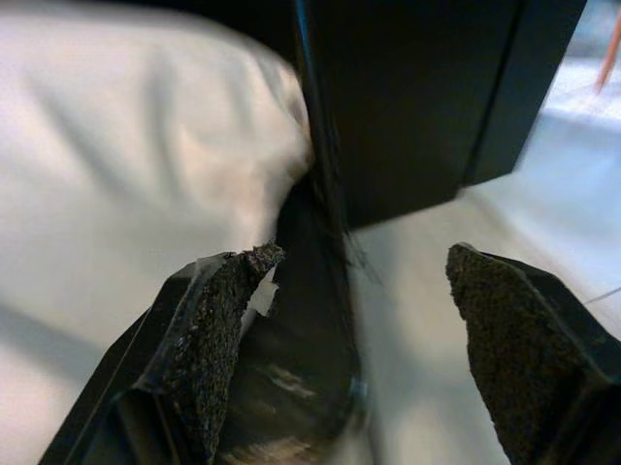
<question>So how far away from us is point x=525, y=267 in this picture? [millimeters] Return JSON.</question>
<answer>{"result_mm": 79}</answer>
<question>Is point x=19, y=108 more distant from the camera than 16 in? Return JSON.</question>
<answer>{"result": false}</answer>
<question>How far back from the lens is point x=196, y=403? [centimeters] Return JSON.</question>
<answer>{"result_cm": 6.8}</answer>
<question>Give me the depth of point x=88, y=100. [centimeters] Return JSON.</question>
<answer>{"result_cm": 21.8}</answer>
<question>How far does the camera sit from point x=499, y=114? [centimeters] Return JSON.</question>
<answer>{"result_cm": 83.6}</answer>
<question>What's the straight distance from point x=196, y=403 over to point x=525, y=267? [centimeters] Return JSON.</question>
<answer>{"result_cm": 6.8}</answer>
